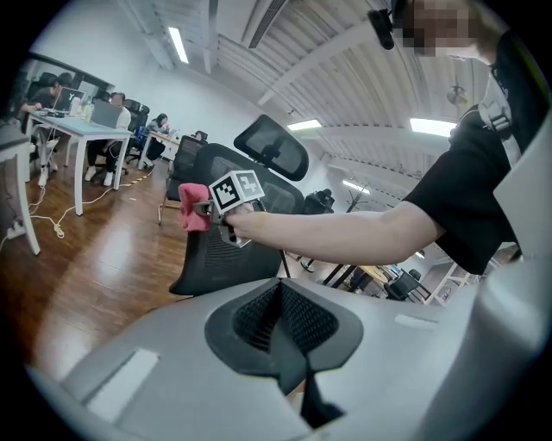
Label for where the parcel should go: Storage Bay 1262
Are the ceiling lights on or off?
Switched on
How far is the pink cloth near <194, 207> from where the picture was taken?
Maybe 31.0 cm.
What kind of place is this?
An office
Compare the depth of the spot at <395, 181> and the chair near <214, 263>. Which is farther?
The spot at <395, 181> is further.
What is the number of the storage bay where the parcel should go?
The parcel should go to storage bay 1262.
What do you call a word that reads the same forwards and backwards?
A palindrome
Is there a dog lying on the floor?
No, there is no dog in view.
